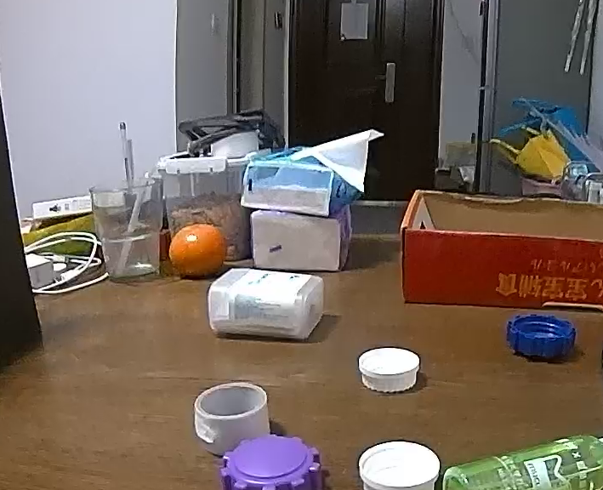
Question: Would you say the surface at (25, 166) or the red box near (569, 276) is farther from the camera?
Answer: The surface at (25, 166).

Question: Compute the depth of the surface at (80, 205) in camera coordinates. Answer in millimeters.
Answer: Roughly 810 mm.

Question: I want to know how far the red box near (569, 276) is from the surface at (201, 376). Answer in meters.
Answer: Roughly 0.337 m.

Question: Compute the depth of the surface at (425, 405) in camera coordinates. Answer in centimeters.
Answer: Roughly 39.7 cm.

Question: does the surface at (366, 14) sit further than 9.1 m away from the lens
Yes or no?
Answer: No.

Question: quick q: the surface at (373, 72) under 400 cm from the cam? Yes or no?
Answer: No.

